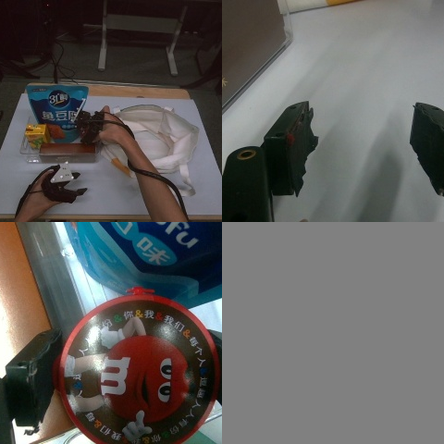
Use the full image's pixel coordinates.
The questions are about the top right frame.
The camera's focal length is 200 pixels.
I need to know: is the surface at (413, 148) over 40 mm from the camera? Yes.
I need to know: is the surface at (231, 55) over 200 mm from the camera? No.
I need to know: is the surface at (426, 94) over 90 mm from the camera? Yes.
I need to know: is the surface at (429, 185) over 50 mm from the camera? Yes.
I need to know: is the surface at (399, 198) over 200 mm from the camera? No.
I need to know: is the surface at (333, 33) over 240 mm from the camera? No.
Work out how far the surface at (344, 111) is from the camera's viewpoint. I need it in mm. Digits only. 132
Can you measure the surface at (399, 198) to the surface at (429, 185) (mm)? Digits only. 19
